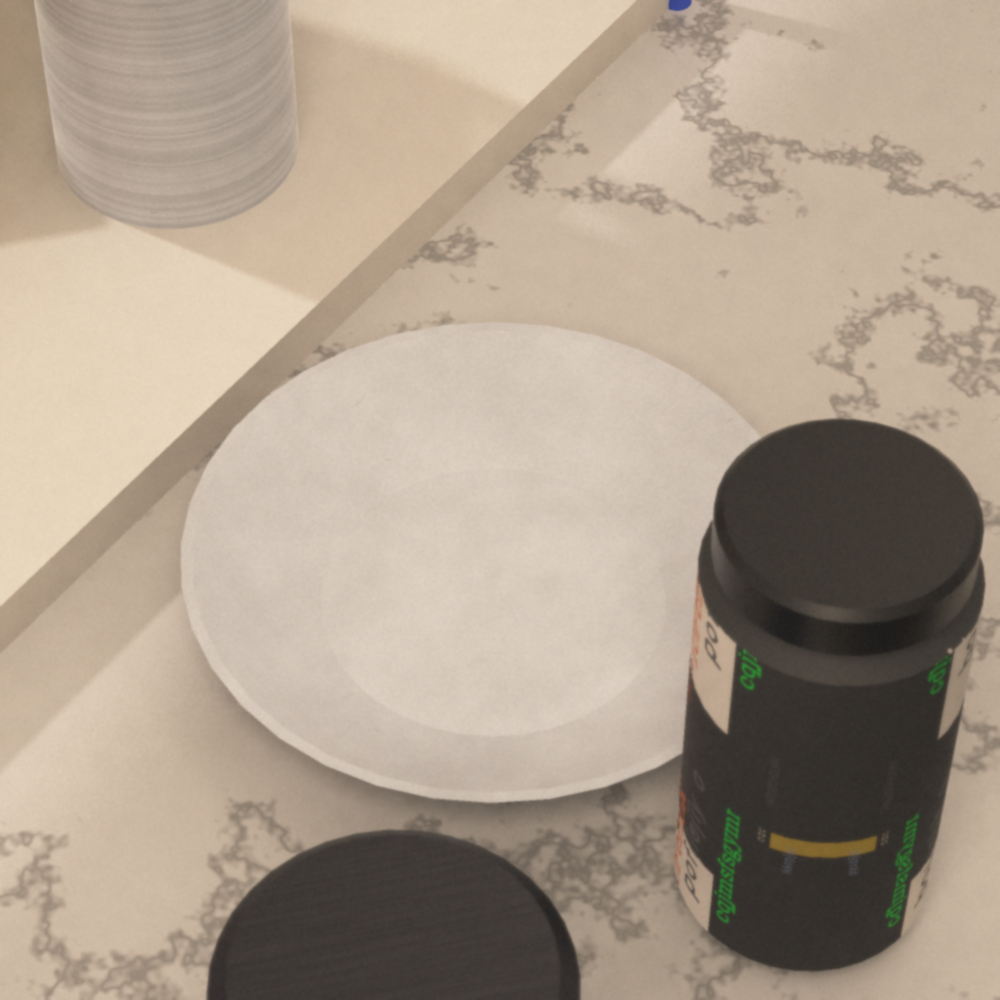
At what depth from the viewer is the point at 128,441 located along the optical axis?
807 mm

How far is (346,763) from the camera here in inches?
28.59

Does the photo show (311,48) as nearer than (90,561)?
No

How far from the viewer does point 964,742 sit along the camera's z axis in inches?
29.99

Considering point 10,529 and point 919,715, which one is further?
point 10,529

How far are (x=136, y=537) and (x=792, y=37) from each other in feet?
0.922

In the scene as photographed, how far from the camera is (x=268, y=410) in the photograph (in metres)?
0.803

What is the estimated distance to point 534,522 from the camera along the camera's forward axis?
0.805 m

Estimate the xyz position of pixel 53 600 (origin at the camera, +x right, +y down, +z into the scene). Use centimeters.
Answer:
(-11.8, 2.7, 79.1)

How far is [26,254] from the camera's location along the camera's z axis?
0.854 metres

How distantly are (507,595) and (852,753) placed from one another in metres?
0.164

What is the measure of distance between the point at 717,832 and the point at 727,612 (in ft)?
0.238

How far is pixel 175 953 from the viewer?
2.362 feet

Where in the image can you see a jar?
(825, 690)

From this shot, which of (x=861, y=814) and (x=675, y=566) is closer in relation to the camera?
(x=861, y=814)

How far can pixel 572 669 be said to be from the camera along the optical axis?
2.532ft

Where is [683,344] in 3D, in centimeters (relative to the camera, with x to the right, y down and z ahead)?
(5.2, -4.4, 85.4)

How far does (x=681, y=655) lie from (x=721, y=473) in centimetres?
5.6
